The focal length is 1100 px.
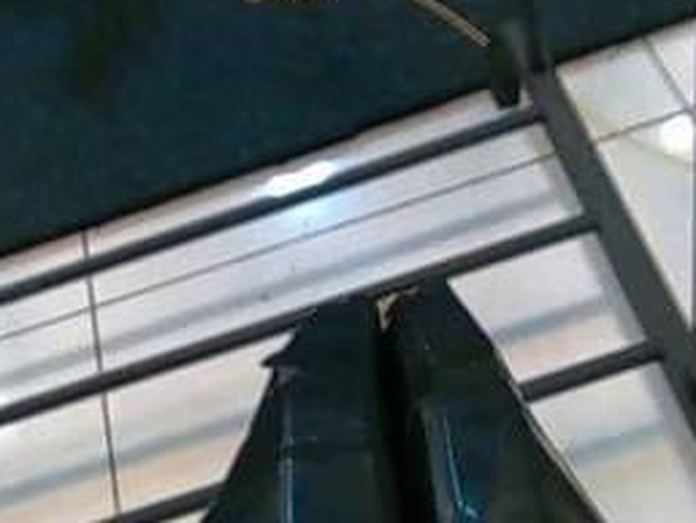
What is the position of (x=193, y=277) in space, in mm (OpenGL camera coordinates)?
(-134, -14, -944)

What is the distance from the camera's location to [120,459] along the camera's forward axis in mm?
863

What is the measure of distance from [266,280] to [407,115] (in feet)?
0.654

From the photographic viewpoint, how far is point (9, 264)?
3.246 feet

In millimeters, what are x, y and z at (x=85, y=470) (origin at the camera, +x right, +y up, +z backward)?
(-208, -165, -864)

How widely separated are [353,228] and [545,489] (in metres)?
0.862

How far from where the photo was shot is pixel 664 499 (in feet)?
2.523

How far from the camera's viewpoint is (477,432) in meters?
0.079

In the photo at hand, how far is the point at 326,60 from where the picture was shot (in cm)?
103.3

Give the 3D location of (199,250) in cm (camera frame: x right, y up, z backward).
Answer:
(-13.1, 0.9, -95.9)

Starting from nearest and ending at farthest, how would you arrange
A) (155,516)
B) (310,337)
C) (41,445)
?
(310,337)
(155,516)
(41,445)

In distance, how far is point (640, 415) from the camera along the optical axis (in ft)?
2.635

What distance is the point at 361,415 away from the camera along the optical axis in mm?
81

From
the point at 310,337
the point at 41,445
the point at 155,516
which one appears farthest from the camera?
the point at 41,445

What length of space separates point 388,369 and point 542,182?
85.1cm

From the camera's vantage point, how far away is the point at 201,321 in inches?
36.17

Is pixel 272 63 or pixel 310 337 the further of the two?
pixel 272 63

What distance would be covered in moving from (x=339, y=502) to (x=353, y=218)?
0.870m

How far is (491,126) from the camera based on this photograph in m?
0.815

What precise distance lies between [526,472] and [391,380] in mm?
16

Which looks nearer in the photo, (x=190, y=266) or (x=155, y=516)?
(x=155, y=516)

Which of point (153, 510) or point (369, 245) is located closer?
point (153, 510)

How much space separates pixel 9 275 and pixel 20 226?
0.158ft
